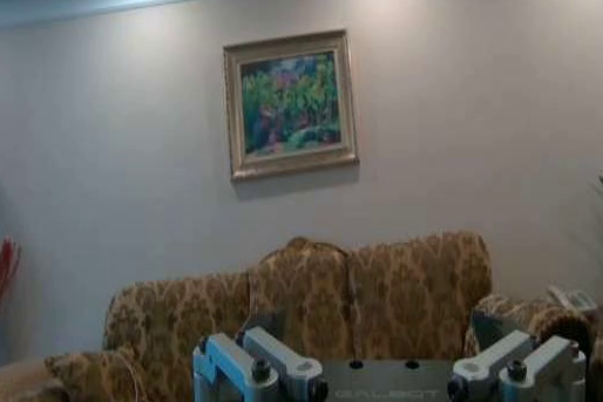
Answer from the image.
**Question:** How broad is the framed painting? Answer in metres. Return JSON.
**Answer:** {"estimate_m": 0.77}

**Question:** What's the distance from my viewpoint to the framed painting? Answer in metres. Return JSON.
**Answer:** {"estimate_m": 2.37}

